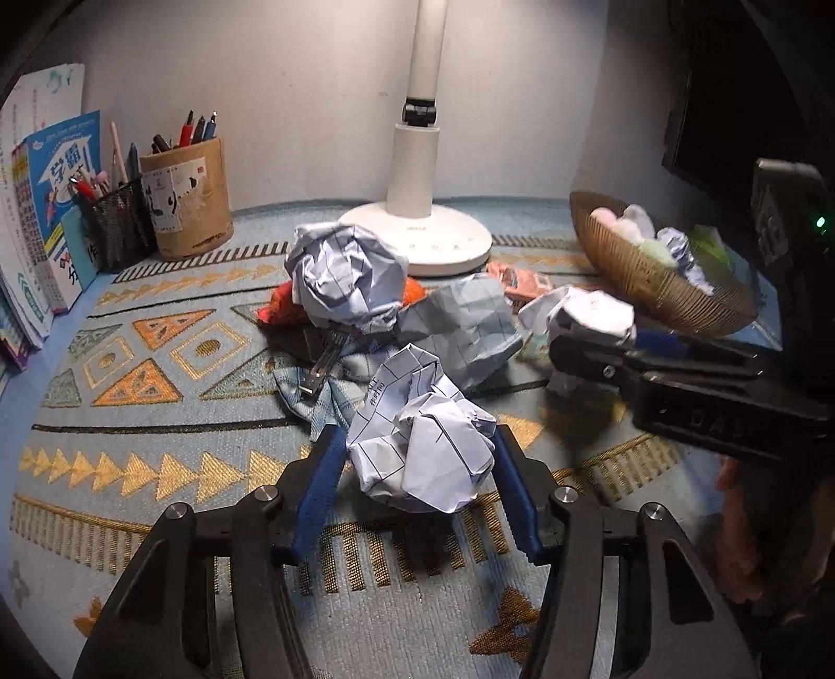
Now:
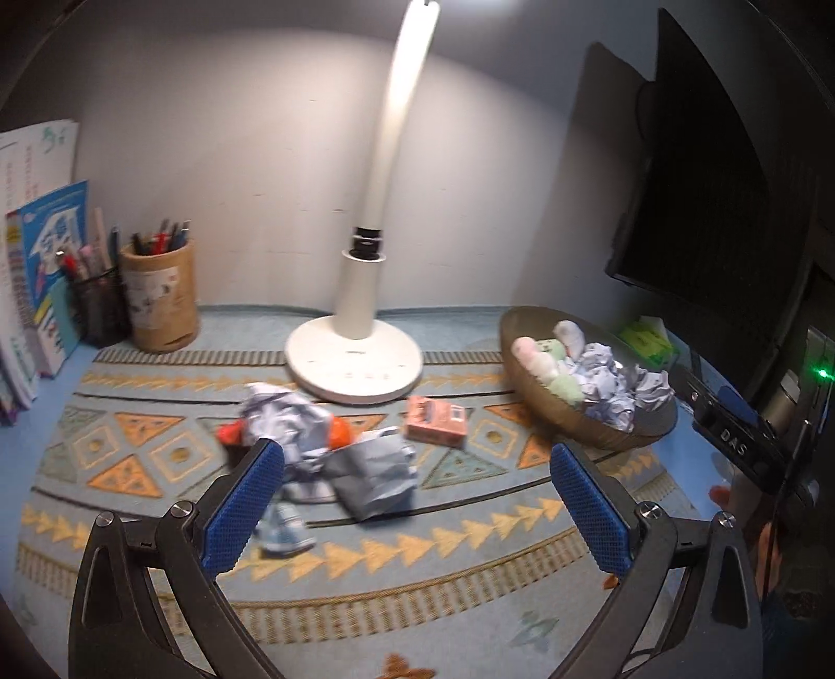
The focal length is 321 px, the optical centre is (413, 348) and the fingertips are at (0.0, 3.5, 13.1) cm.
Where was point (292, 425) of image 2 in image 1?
[357, 263]
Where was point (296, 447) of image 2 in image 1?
[361, 296]
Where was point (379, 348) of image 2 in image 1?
[441, 225]
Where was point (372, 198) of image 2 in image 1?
[422, 63]
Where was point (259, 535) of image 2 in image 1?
[311, 426]
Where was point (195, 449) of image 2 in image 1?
[226, 339]
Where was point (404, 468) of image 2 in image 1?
[508, 318]
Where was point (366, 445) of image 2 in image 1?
[457, 288]
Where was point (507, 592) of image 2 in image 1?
[634, 488]
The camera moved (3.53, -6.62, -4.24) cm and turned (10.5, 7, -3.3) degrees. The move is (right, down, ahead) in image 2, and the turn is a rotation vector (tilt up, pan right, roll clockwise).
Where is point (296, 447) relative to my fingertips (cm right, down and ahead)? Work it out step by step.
In image 1: (361, 296)
Lens distortion: too large to triangulate
Depth by eye ≈ 19.9 cm
Right of the camera ≈ -7.9 cm
Down from the camera ≈ 6.6 cm
Offset = (right, down, depth) − fingertips = (-7.9, 6.6, 19.9) − (0.0, 3.5, 13.1) = (-7.9, 3.1, 6.8) cm
If I closed now, would that point be between the fingertips? no
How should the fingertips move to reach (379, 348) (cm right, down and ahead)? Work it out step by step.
In image 1: (441, 225)
Lens distortion: too large to triangulate
Depth by eye ≈ 37.7 cm
Right of the camera = (x − centre x) × depth / focal length = (379 − 413) × 37.7 / 321 = -4.0 cm
Down from the camera = (y − centre y) × depth / focal length = (348 − 348) × 37.7 / 321 = 0.0 cm
Offset = (right, down, depth) − fingertips = (-4.0, 0.0, 37.7) − (0.0, 3.5, 13.1) = (-4.0, -3.5, 24.6) cm
If I closed now, would that point be between the fingertips? no
